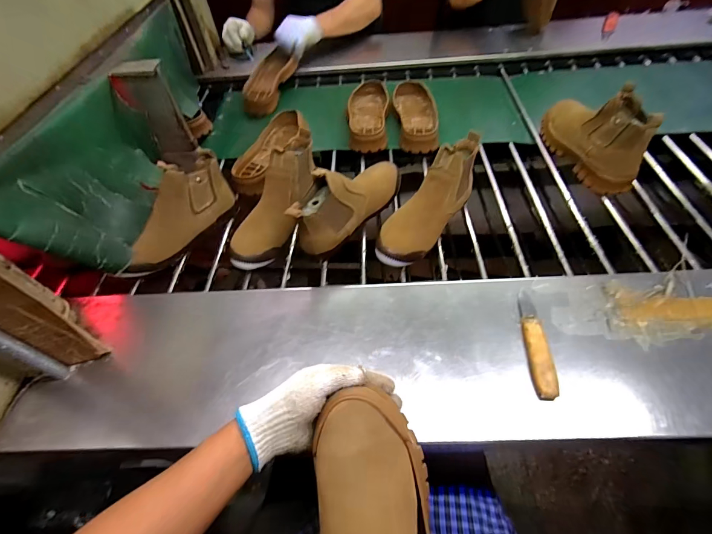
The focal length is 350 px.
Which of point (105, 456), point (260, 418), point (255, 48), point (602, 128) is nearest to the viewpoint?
point (260, 418)

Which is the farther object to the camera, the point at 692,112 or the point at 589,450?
the point at 589,450

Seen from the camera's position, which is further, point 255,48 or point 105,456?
point 255,48

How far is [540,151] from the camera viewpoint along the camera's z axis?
0.838 metres

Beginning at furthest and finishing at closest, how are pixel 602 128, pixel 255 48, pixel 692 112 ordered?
pixel 255 48 → pixel 692 112 → pixel 602 128

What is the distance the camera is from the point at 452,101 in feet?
3.302

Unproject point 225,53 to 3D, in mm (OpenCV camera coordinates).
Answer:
(-449, -734, 1187)

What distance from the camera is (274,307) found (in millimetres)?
563

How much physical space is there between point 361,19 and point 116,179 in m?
0.918

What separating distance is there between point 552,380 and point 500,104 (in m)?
0.788

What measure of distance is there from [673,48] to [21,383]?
1783mm

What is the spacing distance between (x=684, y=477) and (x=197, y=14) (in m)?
1.889

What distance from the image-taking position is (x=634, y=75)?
38.16 inches

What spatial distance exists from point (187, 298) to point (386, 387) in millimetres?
402

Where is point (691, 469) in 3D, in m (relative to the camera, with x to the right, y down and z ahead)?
(0.890, 0.536, 0.916)

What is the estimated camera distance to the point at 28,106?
528 mm

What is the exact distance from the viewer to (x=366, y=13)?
1116 millimetres

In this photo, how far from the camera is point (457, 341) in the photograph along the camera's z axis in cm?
49.8

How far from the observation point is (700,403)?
434 mm

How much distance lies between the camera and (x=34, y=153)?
53.3 centimetres

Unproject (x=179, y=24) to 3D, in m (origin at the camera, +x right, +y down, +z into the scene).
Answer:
(-0.500, -0.689, 0.981)

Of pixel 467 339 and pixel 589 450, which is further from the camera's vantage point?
pixel 589 450

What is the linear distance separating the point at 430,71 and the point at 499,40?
297 millimetres
